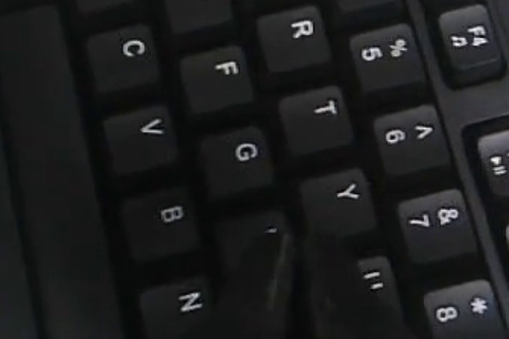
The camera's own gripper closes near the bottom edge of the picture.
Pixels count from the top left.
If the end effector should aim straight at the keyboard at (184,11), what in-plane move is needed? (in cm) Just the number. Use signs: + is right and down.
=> (-2.4, -3.7)
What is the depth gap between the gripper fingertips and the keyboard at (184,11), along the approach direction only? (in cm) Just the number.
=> 6.4
